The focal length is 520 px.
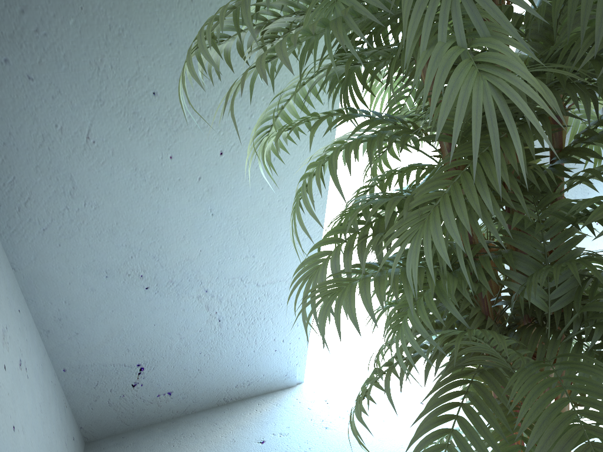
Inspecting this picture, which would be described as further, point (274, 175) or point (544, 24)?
point (274, 175)

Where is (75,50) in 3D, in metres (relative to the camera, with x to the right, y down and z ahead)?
(-0.59, -0.46, 1.36)

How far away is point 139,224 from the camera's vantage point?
1.78 meters

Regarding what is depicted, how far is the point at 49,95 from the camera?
1.41 meters

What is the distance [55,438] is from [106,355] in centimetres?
36

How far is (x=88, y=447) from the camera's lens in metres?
2.46

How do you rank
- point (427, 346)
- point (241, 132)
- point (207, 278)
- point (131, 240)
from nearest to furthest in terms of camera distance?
point (427, 346)
point (241, 132)
point (131, 240)
point (207, 278)

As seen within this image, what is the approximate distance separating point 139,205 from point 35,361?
66 cm

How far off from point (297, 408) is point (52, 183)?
1582 mm

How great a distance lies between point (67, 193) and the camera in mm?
1615

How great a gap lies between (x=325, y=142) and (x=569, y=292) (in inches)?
44.5

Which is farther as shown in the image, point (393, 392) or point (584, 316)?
point (393, 392)

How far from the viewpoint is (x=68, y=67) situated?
1378 mm

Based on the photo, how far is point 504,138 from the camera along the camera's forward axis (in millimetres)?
786

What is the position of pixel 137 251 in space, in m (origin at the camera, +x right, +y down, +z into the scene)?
(-0.58, 0.09, 1.86)

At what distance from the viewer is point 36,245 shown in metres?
1.70

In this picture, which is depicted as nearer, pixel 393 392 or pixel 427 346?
pixel 427 346

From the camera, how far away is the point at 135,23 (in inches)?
53.7

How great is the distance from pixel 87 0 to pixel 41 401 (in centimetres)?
132

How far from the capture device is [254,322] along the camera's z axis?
7.70 ft

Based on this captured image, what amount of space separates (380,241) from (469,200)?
14cm

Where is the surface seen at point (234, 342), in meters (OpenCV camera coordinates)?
(-0.31, 0.53, 2.39)

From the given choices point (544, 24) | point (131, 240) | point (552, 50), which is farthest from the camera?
point (131, 240)
